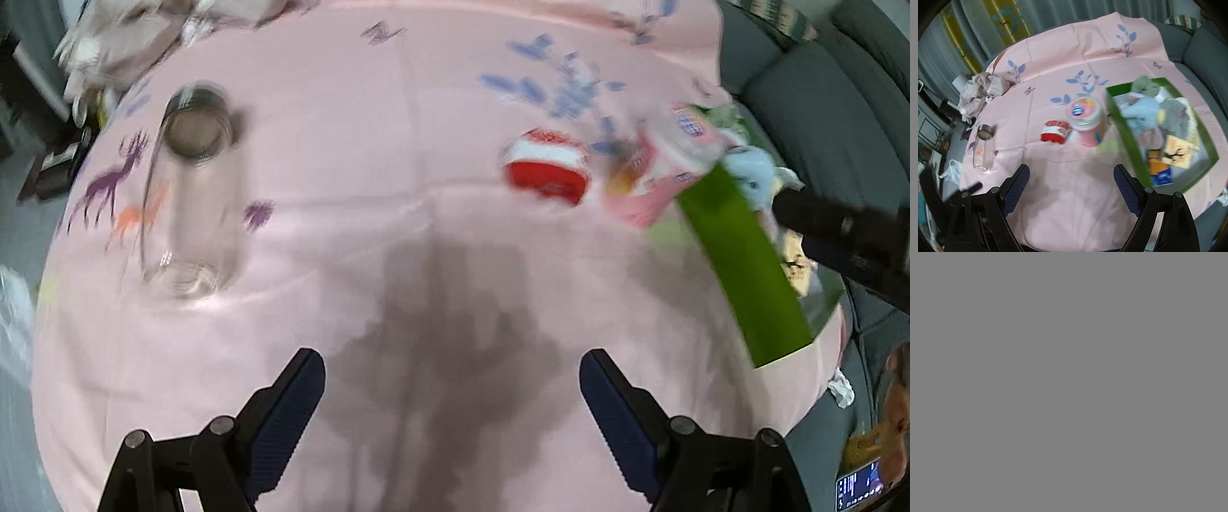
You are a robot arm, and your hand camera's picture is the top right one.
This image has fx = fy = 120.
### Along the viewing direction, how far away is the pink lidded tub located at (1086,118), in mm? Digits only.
191

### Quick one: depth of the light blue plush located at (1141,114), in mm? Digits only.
190

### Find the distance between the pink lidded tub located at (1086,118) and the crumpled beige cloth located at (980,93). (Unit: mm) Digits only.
645

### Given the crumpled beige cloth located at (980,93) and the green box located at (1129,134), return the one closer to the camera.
green box

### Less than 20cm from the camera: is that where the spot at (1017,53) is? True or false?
False

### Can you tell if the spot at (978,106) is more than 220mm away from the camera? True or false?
True

